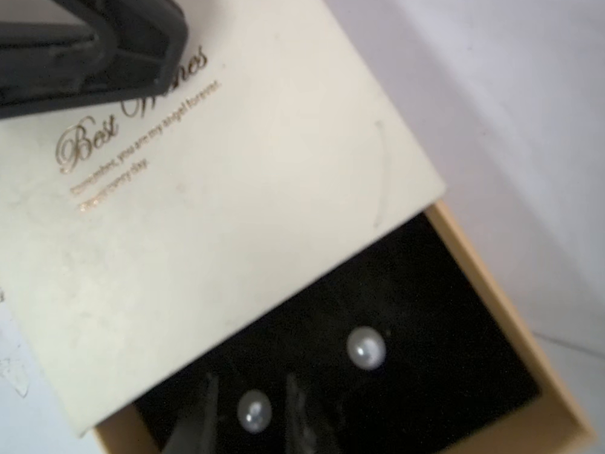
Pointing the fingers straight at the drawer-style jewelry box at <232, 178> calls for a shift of 0 centimetres to the left and 5 centimetres up.
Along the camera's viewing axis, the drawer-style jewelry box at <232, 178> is 9 centimetres out.
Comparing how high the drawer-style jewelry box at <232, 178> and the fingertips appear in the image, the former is higher.
